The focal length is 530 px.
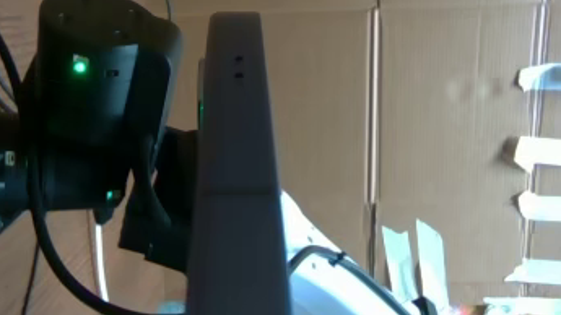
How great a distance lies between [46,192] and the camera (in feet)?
0.89

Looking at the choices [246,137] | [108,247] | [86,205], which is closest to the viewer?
[246,137]

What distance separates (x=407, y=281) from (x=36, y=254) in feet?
2.54

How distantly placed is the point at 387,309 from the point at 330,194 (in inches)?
27.65

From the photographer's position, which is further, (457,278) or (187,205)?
(457,278)

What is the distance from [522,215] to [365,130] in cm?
35.6

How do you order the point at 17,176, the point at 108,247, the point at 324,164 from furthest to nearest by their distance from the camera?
the point at 324,164, the point at 108,247, the point at 17,176

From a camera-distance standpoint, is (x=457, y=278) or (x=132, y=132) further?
(x=457, y=278)

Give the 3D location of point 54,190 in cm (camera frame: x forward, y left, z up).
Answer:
(27.4, 12.1, -1.8)

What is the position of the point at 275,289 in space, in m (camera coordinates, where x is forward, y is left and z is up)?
(0.075, 0.001, -0.019)

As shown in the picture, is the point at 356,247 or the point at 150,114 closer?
the point at 150,114

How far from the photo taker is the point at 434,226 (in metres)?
1.08

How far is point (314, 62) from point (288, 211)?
0.73m

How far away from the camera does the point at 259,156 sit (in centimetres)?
9.4

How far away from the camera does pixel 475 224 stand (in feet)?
3.55

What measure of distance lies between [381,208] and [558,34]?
1.501ft

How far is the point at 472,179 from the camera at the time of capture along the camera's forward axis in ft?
3.49

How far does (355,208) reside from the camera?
1082mm

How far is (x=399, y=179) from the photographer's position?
106.9 cm

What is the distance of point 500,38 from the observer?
1011 mm

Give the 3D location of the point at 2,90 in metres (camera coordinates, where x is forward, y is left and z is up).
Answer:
(0.494, 0.269, 0.065)

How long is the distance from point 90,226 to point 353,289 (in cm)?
46.9

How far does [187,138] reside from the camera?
31.5 cm
